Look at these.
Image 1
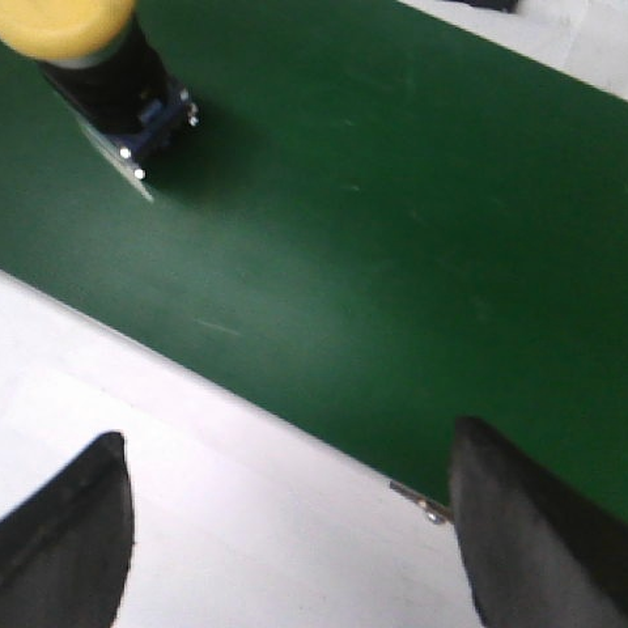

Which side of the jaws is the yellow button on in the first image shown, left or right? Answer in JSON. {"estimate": "left"}
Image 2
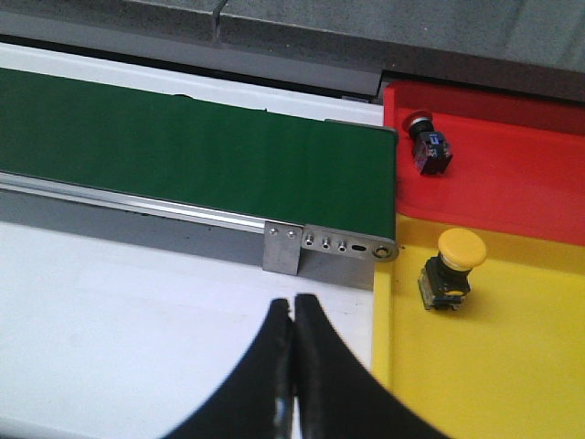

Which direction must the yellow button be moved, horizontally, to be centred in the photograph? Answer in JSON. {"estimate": "left"}
